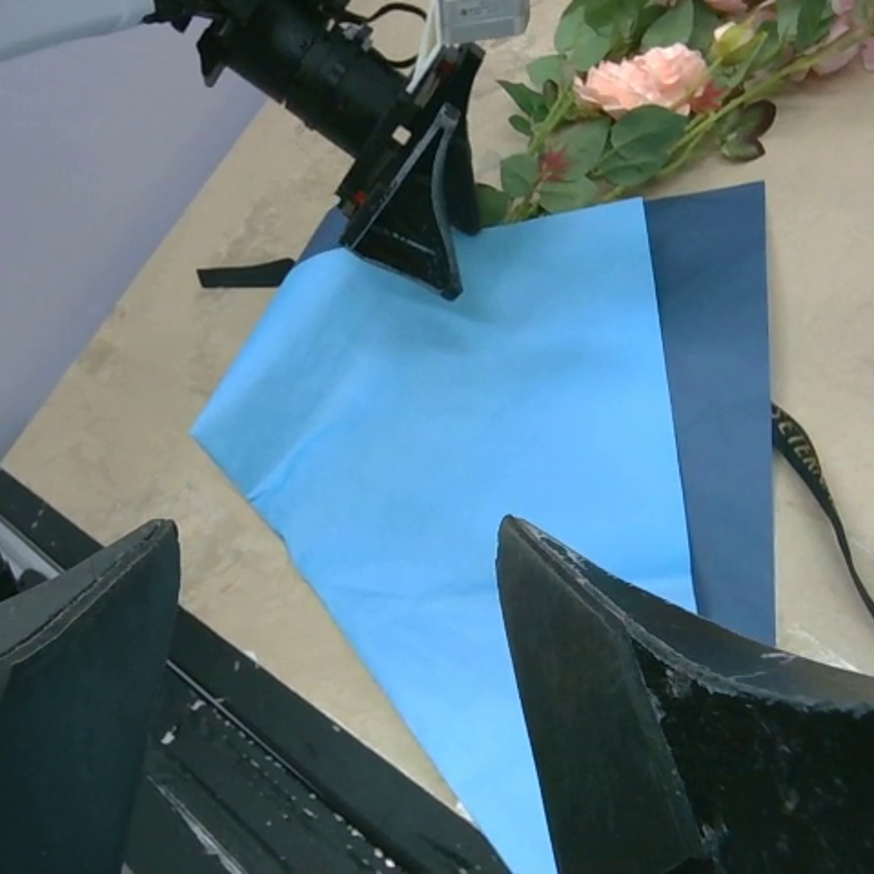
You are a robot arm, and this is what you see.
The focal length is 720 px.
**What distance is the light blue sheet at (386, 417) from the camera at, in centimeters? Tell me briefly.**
Around 53 cm.

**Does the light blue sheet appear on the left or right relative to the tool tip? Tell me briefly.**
Confirmed: right.

